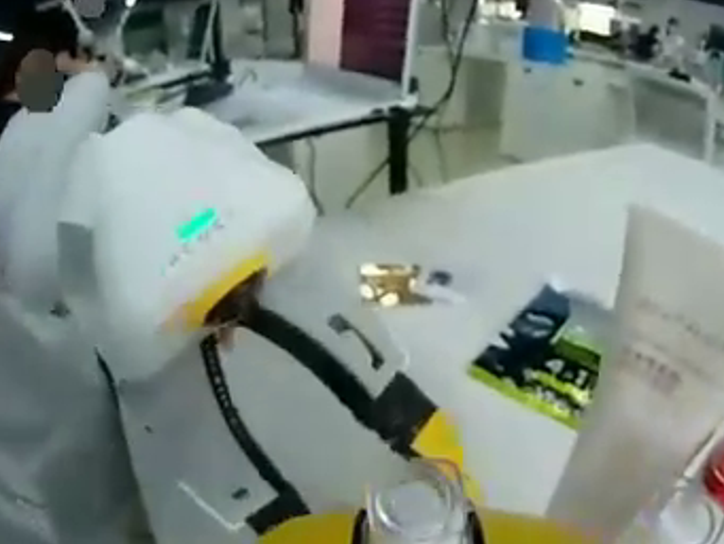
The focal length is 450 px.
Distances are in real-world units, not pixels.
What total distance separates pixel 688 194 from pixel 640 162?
0.558 ft

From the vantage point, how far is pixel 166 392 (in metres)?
0.325

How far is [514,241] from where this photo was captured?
494 millimetres

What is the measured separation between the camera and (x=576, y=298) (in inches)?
15.35

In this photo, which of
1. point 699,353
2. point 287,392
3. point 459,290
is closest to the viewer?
point 699,353

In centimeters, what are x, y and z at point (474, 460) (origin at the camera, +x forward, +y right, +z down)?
(25.6, 6.8, 11.7)

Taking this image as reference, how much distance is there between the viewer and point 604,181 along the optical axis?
26.51 inches

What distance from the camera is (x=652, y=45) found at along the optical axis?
13.084 ft

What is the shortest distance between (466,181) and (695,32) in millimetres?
5288

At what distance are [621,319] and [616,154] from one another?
2.878ft

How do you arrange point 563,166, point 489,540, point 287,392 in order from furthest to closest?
point 563,166 → point 287,392 → point 489,540

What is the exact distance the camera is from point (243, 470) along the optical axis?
26.2cm

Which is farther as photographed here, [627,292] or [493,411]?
[493,411]

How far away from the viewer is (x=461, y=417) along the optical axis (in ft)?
0.941

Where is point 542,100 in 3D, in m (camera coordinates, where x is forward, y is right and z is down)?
(2.493, 1.078, -1.086)

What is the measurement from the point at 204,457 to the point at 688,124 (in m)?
2.007

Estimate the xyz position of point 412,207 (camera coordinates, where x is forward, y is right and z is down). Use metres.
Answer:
(0.585, 0.065, -0.085)

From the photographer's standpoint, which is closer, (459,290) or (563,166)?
(459,290)

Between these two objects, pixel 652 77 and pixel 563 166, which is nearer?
pixel 563 166

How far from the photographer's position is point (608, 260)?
45.0cm

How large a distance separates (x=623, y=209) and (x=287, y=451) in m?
0.561

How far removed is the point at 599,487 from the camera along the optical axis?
0.477 ft
